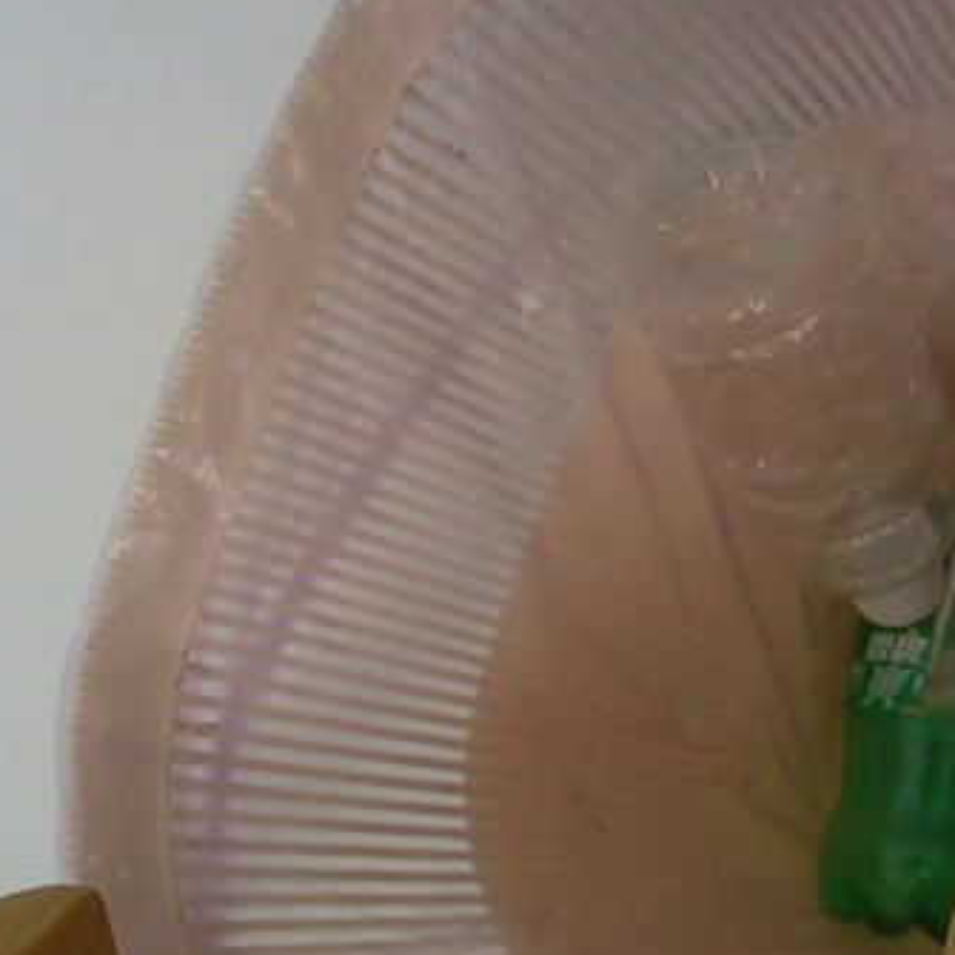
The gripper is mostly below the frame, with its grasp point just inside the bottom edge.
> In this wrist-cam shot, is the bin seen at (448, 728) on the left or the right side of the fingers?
left
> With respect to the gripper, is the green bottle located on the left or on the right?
right
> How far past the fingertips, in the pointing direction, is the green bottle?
20.7 centimeters
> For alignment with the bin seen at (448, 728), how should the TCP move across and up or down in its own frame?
left 2.0 centimeters and down 10.4 centimeters
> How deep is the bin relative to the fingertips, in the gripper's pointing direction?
17.3 centimeters
